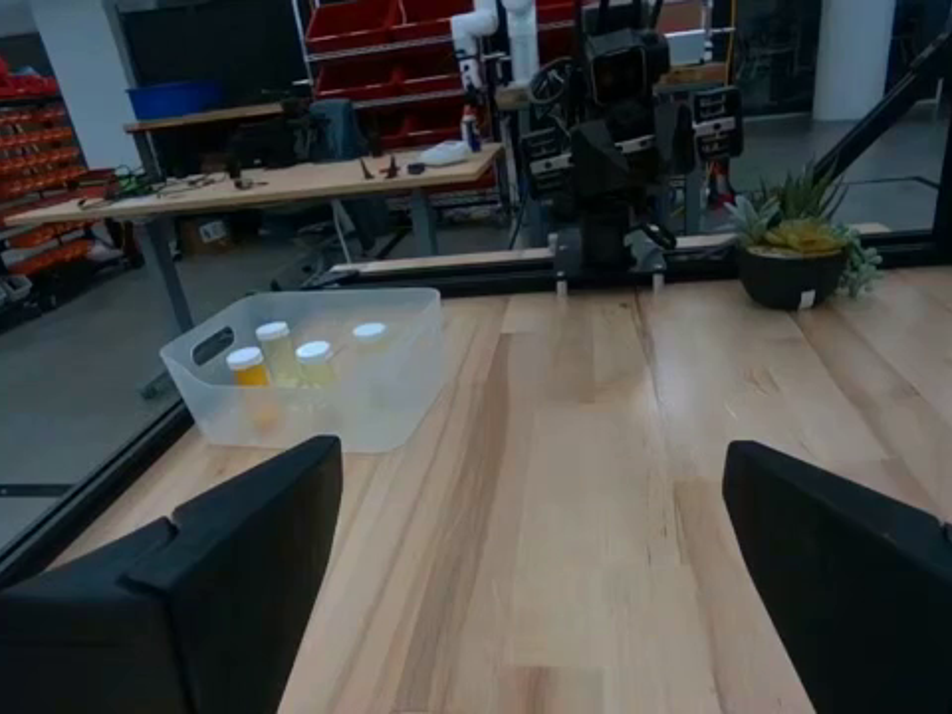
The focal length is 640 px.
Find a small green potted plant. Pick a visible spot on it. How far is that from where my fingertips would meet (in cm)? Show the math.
Where the fingertips would meet: pixel (548, 475), depth ≈ 11.0 cm
Small green potted plant: pixel (808, 258), depth ≈ 58.3 cm
Forward = object depth - fingertip depth = 58.3 - 11.0 = 47.3 cm
Right of the fingertips ≈ 28.1 cm
Down from the fingertips ≈ -11.5 cm
Total distance = √(forward² + right² + down²) = √(47.3² + 28.1² + (-11.5)²) = 56.2 cm
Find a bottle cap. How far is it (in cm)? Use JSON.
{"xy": [274, 330], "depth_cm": 52.9}
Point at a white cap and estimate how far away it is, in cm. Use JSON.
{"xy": [314, 354], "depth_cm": 48.3}
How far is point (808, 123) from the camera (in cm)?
508.9
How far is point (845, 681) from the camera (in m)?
0.078
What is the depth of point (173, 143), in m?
4.276
